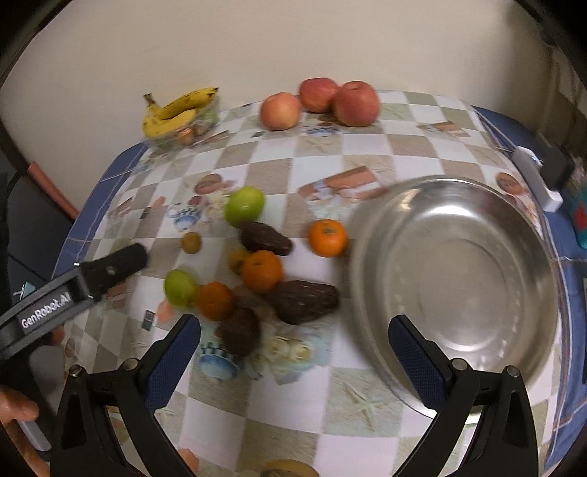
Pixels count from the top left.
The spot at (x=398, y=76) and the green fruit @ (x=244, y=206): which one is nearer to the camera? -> The green fruit @ (x=244, y=206) is nearer the lens.
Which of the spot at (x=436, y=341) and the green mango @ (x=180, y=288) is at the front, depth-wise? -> The spot at (x=436, y=341) is in front.
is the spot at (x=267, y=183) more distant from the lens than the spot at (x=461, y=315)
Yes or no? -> yes
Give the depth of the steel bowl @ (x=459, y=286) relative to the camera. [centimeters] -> That's 17 cm.
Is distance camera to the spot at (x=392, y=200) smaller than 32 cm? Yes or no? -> yes
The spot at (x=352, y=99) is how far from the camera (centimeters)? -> The camera is 27 cm from the spot at (x=352, y=99).
